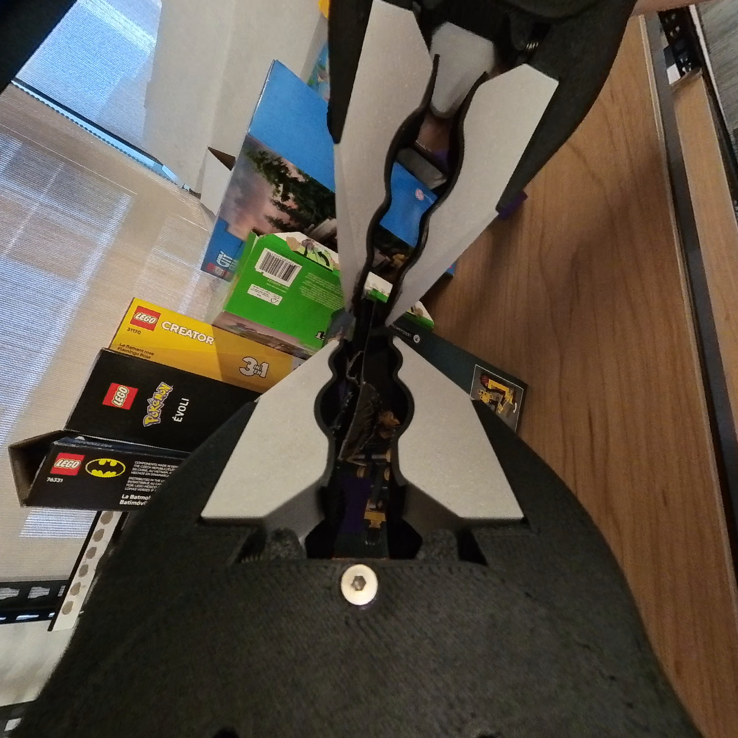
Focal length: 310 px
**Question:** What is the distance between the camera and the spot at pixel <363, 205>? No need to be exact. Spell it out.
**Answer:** Twelve centimetres.

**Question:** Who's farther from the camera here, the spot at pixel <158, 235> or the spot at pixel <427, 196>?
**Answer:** The spot at pixel <158, 235>.

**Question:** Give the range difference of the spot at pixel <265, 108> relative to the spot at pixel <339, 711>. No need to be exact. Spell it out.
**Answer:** Nineteen centimetres.

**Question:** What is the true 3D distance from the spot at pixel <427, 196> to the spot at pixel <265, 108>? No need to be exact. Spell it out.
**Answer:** Sixteen centimetres.

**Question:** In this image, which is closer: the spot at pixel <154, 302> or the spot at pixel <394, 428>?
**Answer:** The spot at pixel <394, 428>.

